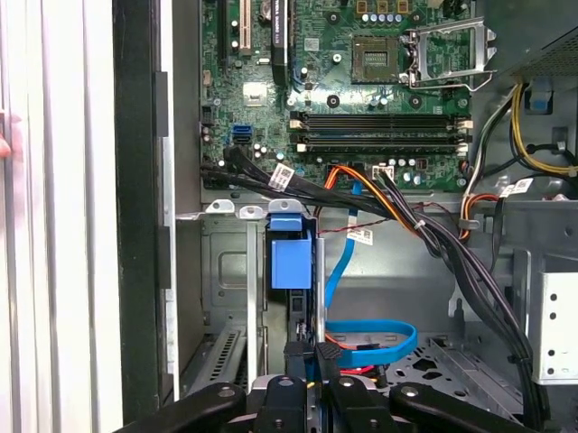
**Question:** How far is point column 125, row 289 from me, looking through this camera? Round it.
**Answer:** approximately 0.18 m

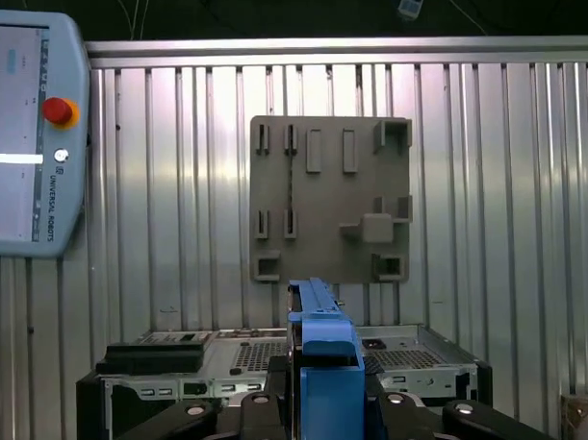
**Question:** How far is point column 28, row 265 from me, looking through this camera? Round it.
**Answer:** approximately 0.50 m

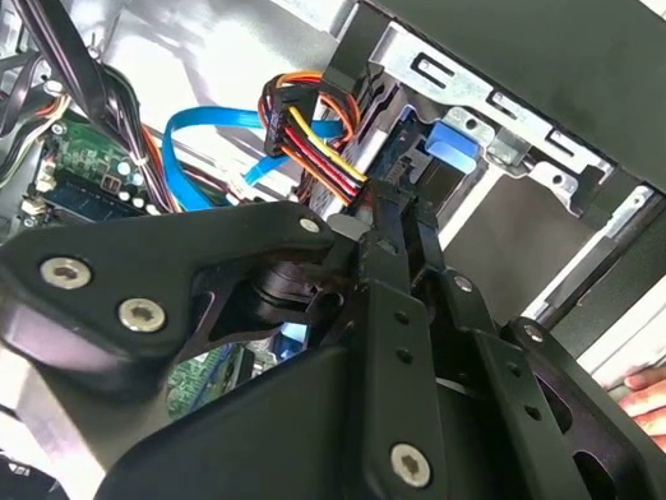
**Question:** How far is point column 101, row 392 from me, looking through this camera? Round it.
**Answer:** approximately 0.07 m

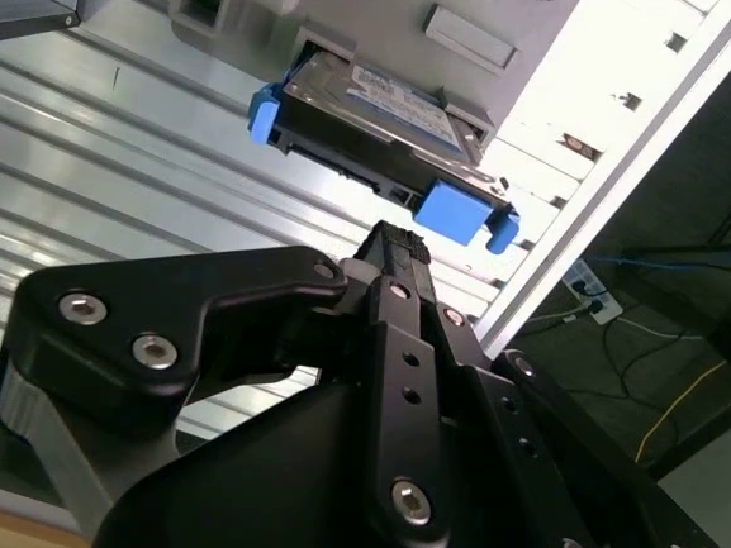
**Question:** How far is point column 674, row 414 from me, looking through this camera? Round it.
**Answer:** approximately 1.59 m

